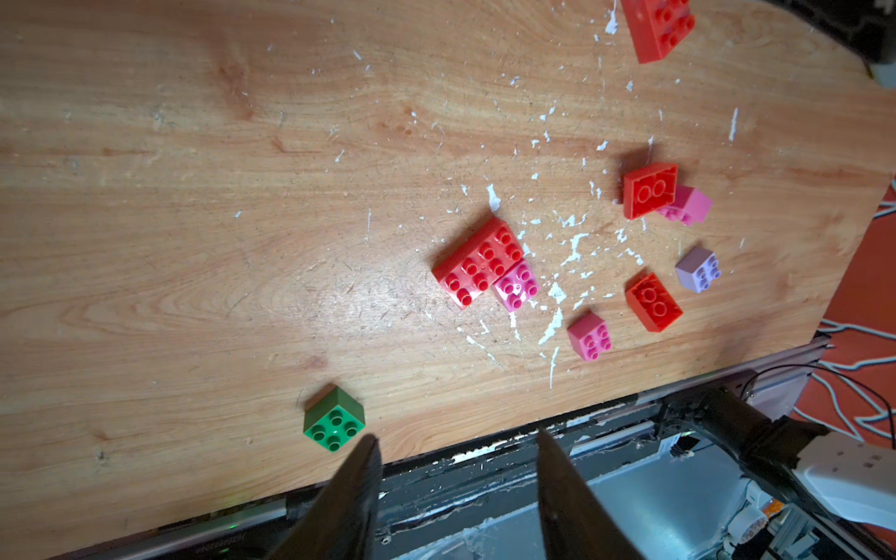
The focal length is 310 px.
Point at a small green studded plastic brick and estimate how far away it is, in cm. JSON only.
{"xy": [334, 418], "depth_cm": 22.6}
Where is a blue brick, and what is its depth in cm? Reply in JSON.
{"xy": [698, 267], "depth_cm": 32.1}
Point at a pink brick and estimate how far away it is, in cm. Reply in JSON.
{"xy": [589, 335], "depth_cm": 29.6}
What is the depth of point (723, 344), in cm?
42.7
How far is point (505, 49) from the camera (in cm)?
20.2
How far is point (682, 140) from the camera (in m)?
0.28
